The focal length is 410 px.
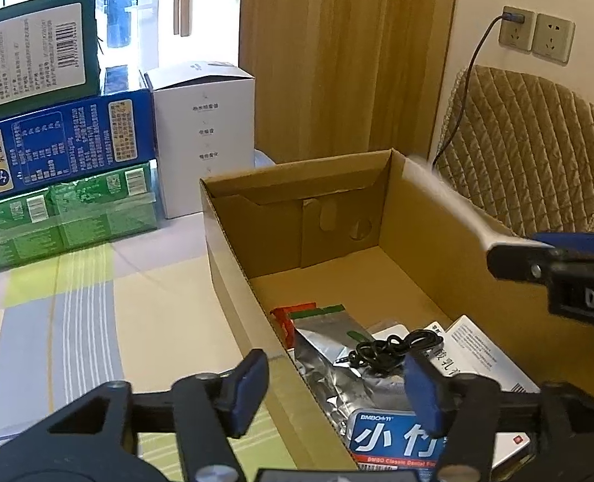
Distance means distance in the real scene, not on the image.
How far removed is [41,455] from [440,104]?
100.8 centimetres

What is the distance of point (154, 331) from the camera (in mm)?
385

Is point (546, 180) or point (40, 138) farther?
point (546, 180)

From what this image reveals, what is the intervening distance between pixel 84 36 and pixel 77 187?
177mm

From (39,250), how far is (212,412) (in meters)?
0.490

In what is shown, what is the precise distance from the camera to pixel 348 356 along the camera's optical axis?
256 millimetres

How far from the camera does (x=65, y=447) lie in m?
0.061

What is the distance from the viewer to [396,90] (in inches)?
33.43

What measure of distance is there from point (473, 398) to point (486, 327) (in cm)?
30.8

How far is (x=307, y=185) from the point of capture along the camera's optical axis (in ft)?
1.352

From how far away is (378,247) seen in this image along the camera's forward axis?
0.505 metres

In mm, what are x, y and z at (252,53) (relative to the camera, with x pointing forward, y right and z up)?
(660, -82, 323)

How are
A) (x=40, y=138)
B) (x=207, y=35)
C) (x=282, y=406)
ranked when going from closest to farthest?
(x=282, y=406), (x=40, y=138), (x=207, y=35)

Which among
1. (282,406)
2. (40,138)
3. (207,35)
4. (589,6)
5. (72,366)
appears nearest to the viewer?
(282,406)

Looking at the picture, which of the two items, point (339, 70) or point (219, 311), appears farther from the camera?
point (339, 70)

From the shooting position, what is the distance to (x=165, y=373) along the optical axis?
1.133 ft

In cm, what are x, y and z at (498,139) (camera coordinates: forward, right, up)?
(73.0, 39.2, 20.6)

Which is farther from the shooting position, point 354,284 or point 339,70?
point 339,70

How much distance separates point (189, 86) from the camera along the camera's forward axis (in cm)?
46.9

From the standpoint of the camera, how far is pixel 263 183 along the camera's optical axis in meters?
0.391

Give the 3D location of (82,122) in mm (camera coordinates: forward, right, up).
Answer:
(416, -247, 137)

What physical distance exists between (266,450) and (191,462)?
0.839 ft

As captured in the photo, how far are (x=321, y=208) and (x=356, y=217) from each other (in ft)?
0.168
